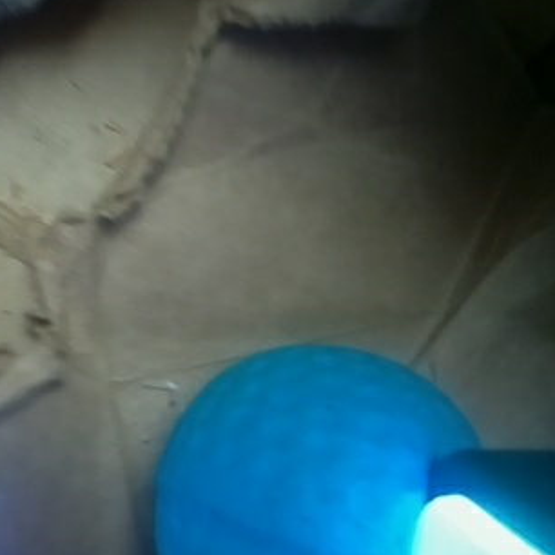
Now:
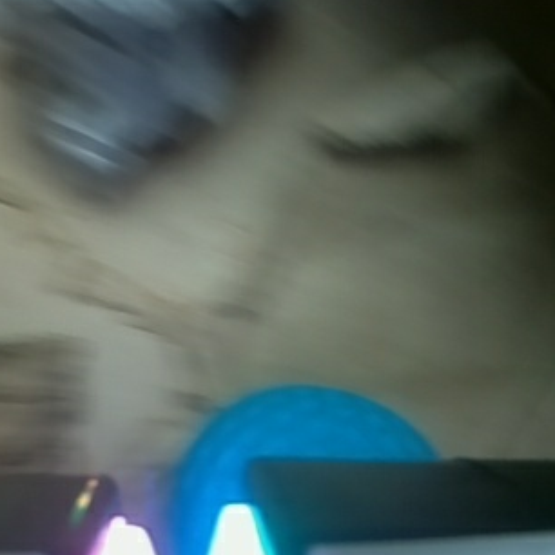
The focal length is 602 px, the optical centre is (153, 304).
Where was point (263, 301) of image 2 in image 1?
[129, 215]
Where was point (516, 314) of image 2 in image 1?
[426, 248]
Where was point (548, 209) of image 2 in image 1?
[472, 128]
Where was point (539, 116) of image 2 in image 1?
[469, 18]
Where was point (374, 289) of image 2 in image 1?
[263, 207]
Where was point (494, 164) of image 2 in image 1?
[413, 68]
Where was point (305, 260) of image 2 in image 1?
[182, 166]
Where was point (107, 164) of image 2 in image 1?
out of view
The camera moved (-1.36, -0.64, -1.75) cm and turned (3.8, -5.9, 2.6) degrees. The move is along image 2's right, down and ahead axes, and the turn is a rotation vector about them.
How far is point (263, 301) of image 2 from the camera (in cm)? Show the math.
Match in image 1: (129, 215)
Lens distortion: small
Without the rotation = (129, 215) rotated by (-3.8, 5.9, -2.6) degrees = (188, 255)
Parallax in x = 188 − 263 = -75 px
Pixels from centre = 188 − 153 = 35 px
Depth = (focal length × move right − pixels from centre × move ahead) ÷ parallax = (602 × (-1.36) − 35 × (-1.75)) ÷ (-75) = (-818.72 − (-61.25)) ÷ (-75) = -757.47 ÷ (-75) = 10.1 cm
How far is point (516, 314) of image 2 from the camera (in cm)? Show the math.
Match in image 1: (426, 248)
Lens distortion: too large to triangulate
Depth by eye ≈ 10.1 cm
